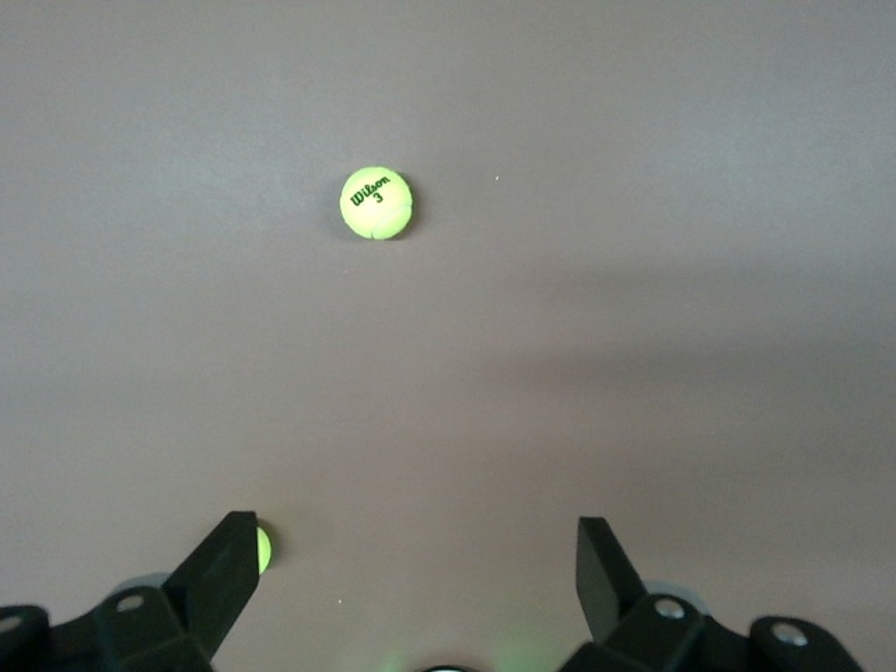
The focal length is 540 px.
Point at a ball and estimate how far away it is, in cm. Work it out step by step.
Pixel: (377, 203)
Edges: (339, 203), (413, 203)
Size in pixels = 413 − 339 = 74 px
Actual size ≈ 6.9 cm
Distance = focal length × actual size ÷ size in pixels = 540 × 6.9 ÷ 74 = 50.4 cm
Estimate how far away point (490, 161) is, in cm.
54.9
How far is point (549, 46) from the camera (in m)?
0.53
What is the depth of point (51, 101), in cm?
53.6
